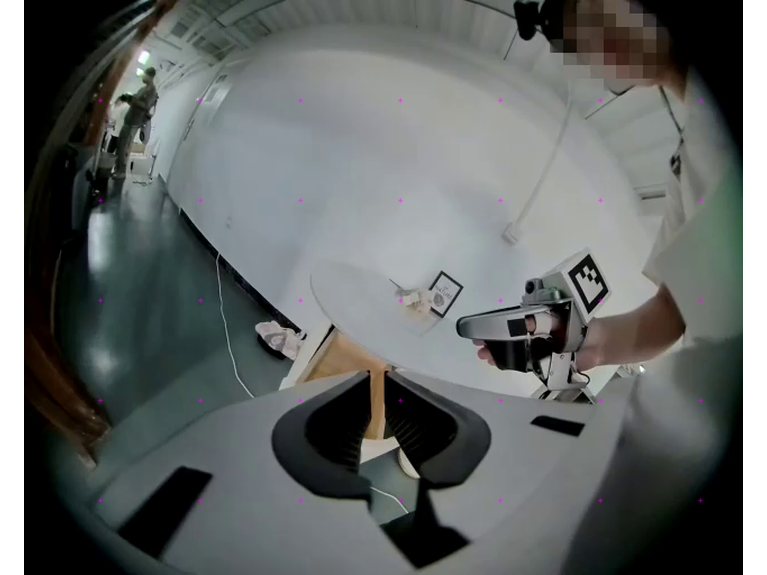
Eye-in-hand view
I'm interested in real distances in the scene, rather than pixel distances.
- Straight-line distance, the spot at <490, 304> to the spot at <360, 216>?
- Roughly 885 millimeters
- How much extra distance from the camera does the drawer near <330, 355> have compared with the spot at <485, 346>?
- Roughly 326 millimeters
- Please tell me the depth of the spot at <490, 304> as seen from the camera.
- Roughly 860 millimeters
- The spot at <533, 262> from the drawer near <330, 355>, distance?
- Roughly 1117 millimeters
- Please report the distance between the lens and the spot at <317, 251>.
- Roughly 981 millimeters
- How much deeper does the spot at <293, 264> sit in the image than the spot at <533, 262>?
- Roughly 266 millimeters
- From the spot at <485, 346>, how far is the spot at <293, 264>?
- Roughly 1125 millimeters
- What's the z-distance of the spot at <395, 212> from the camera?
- Roughly 858 millimeters
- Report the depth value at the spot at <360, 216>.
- Roughly 894 millimeters
